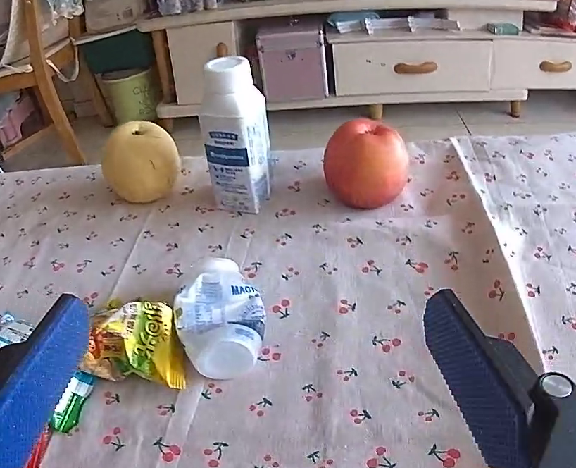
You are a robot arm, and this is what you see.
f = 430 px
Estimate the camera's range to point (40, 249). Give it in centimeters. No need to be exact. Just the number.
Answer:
38
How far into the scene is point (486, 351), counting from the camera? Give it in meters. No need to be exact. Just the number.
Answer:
0.09
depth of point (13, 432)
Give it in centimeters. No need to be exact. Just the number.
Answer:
7
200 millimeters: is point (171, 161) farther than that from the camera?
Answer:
Yes
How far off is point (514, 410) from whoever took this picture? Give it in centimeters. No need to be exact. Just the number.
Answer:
7
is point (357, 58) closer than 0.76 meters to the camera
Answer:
No
